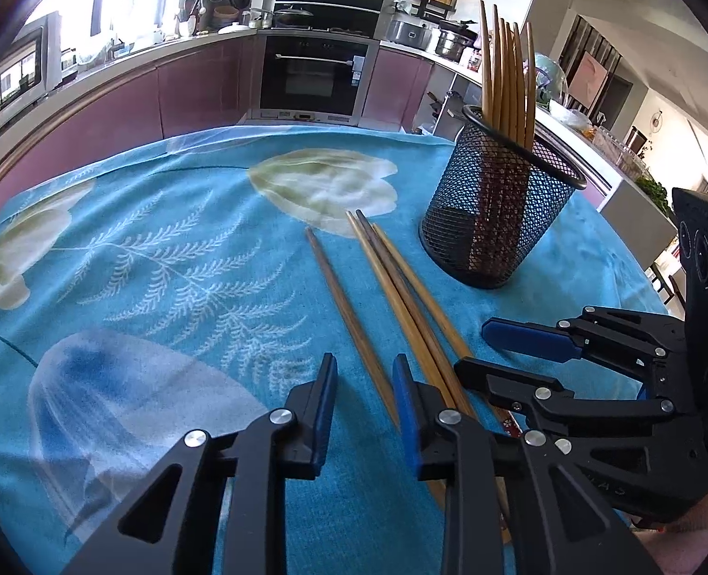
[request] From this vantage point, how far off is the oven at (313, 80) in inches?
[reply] 69.3
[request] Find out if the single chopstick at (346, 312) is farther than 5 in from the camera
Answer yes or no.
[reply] Yes.
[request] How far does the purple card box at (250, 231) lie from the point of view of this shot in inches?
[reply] Not in this picture.
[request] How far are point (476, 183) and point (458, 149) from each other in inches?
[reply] 1.1
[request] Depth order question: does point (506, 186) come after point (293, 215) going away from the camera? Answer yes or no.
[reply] No.
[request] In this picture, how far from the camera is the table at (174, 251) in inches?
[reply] 5.9
